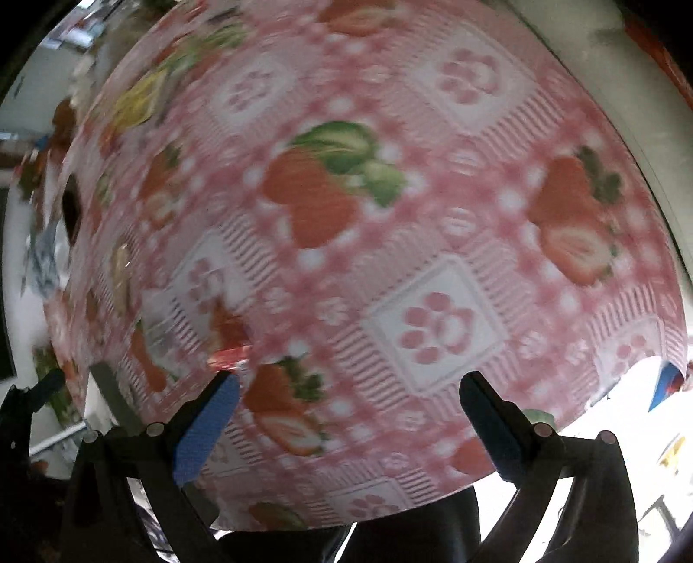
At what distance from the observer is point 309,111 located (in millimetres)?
176

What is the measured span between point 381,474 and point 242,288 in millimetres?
198

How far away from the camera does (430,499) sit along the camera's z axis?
18.3 centimetres

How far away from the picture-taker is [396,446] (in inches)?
7.37

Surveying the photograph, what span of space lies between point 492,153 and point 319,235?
5.56 inches

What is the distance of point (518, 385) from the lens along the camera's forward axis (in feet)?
0.520

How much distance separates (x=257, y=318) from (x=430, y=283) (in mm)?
132

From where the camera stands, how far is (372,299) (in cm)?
18.1

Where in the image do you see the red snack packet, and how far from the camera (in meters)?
[228,341], 0.212 meters

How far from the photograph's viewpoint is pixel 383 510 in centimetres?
19.7

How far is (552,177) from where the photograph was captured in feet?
0.462

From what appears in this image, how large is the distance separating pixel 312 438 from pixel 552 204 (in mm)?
269

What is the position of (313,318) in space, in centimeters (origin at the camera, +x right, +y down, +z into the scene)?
(-2.5, 1.7, 19.1)

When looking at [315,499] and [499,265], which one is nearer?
[499,265]

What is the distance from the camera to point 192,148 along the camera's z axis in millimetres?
205

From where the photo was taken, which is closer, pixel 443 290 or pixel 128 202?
pixel 443 290

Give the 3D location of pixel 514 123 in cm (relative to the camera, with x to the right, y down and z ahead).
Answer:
(12.8, -13.1, 14.3)
